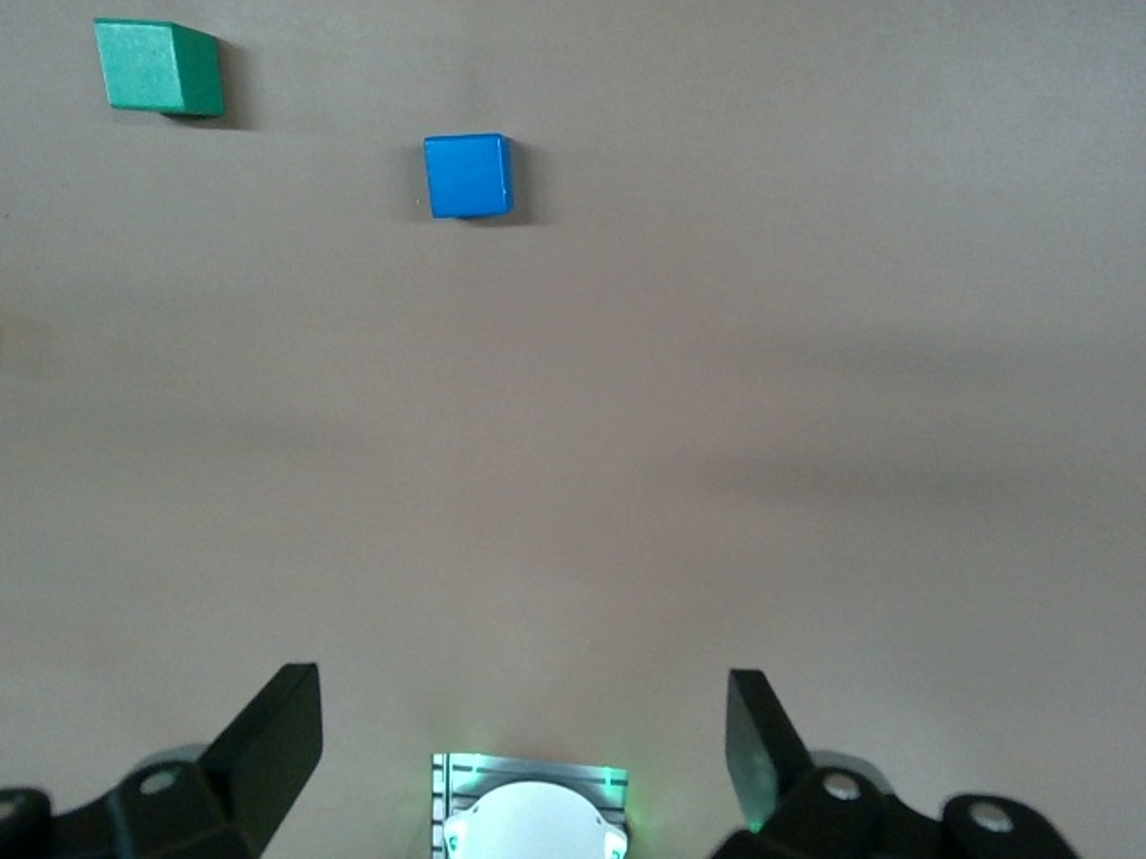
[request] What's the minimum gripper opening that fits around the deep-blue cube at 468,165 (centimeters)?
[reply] 5.3 cm
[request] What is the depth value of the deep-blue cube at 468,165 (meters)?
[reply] 0.444 m
